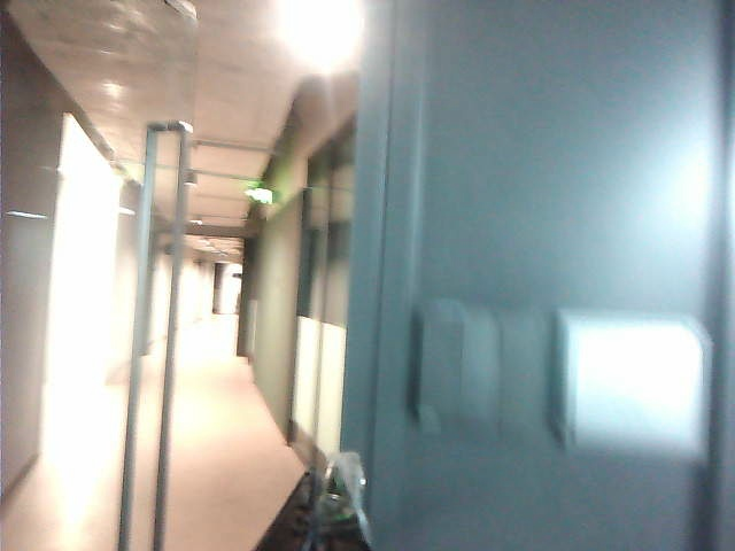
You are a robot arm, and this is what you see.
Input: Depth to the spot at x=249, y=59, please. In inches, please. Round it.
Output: 108 inches
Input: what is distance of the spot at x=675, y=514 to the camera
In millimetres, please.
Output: 347 millimetres
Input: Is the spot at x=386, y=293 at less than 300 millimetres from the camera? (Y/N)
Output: N
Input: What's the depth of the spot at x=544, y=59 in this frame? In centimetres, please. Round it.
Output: 38 centimetres
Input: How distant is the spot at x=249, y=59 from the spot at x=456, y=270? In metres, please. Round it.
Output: 2.71 metres
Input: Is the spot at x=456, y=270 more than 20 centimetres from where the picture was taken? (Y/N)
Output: Y
